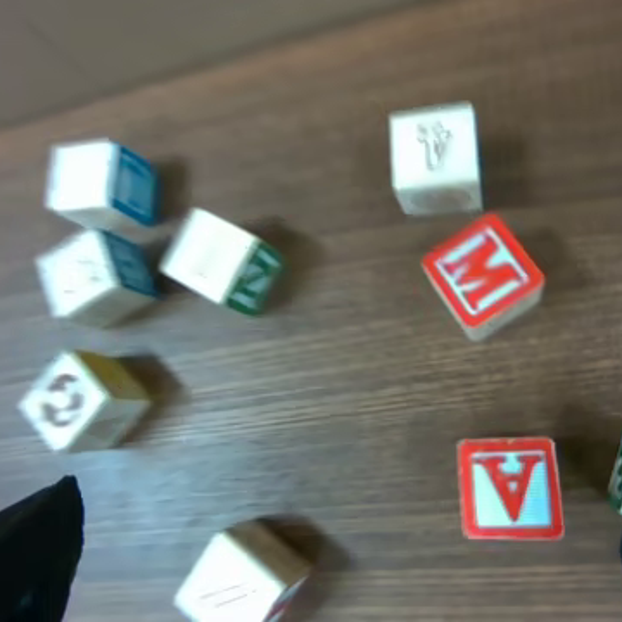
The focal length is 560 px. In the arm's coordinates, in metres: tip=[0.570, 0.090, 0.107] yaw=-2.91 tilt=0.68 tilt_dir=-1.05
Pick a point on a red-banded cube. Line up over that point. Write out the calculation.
Red-banded cube: at (486, 277)
Spot straight below the gripper: (426, 470)
Error right in the picture ~ 0.025 m
Error up in the picture ~ 0.065 m
Picture right, in the arm's axes = (cos(yaw), sin(yaw)) = (cos(-2.91), sin(-2.91)) = (-0.973, -0.230)
Picture up, in the arm's axes = (-sin(yaw), cos(yaw)) = (0.230, -0.973)
Move = error right * picture right + error up * picture up = 0.025 * (-0.973, -0.230) + 0.065 * (0.230, -0.973) = (-0.009, -0.069) m
New position = tip + move = (0.570, 0.090) + (-0.009, -0.069) = (0.561, 0.021) m
Length of the move = sqrt((-0.009)**2 + (-0.069)**2) = 0.070 m
Lined up before the move (within 0.02 m)? 0.070 >= 0.02, so no
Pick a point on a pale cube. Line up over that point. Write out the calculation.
Pale cube: at (436, 149)
Spot straight below the gripper: (426, 470)
Error right in the picture ~ 0.010 m
Error up in the picture ~ 0.115 m
Picture right, in the arm's axes = (cos(yaw), sin(yaw)) = (cos(-2.91), sin(-2.91)) = (-0.973, -0.230)
Picture up, in the arm's axes = (-sin(yaw), cos(yaw)) = (0.230, -0.973)
Move = error right * picture right + error up * picture up = 0.010 * (-0.973, -0.230) + 0.115 * (0.230, -0.973) = (0.017, -0.114) m
New position = tip + move = (0.570, 0.090) + (0.017, -0.114) = (0.587, -0.024) m
Length of the move = sqrt(0.017**2 + (-0.114)**2) = 0.115 m
Lined up before the move (within 0.02 m)? 0.115 >= 0.02, so no
